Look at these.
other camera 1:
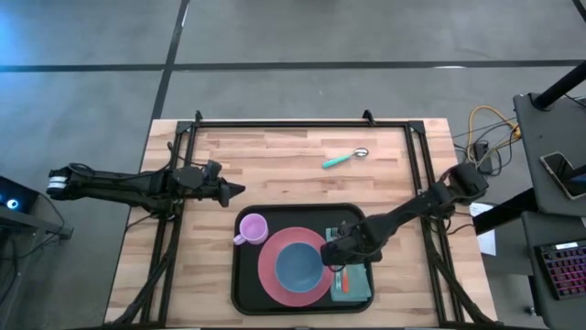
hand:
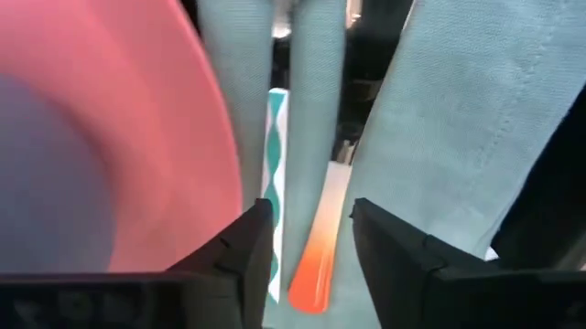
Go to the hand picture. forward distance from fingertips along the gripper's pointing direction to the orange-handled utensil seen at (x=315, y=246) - 21 mm
